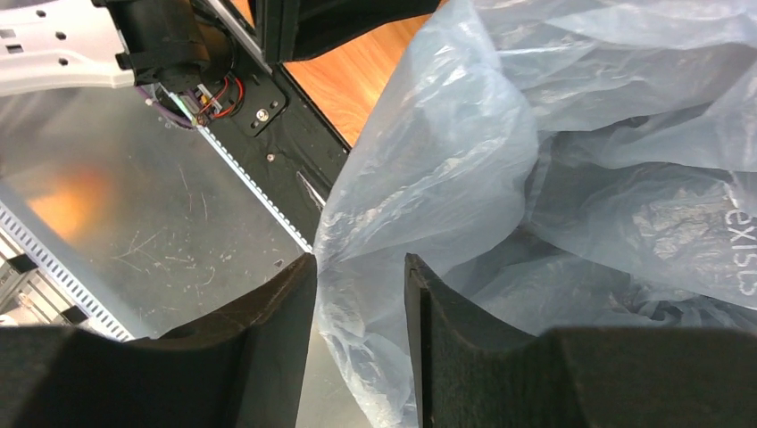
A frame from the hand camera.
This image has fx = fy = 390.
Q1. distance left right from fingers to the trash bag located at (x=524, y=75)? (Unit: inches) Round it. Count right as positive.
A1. +2

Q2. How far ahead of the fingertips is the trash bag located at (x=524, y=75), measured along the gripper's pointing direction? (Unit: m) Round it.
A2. 0.03

